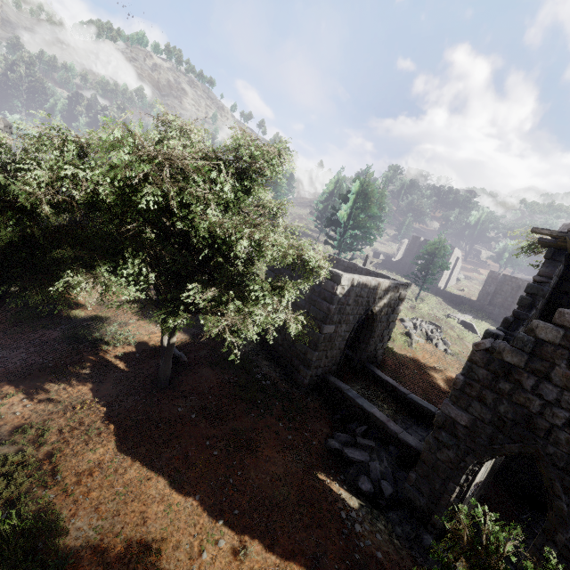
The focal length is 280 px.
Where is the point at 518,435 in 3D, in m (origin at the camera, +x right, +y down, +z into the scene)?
(5.55, 3.56, 6.77)

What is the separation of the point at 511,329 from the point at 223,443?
9522 mm

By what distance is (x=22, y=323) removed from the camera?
12.9m

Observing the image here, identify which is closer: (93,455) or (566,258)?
(93,455)

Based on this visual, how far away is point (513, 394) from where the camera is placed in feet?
22.6

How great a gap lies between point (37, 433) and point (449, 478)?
11.0 m

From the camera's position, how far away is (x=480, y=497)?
8.44 meters

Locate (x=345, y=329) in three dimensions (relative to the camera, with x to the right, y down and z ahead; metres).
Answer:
(2.61, 1.91, 12.35)

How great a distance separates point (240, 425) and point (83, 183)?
7887mm

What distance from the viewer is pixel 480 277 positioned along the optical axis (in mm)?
55000

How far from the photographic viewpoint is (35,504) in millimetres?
5961

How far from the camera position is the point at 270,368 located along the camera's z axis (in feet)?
41.2

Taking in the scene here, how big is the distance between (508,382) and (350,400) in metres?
5.77

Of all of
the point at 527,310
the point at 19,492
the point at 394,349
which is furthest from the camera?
the point at 394,349

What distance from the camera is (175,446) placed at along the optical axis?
7824mm

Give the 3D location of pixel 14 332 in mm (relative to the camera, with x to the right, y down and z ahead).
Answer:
(-11337, 1998, 11953)

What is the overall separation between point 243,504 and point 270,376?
17.0 feet

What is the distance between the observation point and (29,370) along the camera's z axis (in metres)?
9.53

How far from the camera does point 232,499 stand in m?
7.07

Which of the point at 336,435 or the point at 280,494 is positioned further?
the point at 336,435

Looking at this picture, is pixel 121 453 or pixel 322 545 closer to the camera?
pixel 322 545

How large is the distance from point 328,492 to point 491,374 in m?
5.47

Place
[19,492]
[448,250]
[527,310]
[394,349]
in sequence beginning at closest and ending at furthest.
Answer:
[19,492] → [527,310] → [394,349] → [448,250]
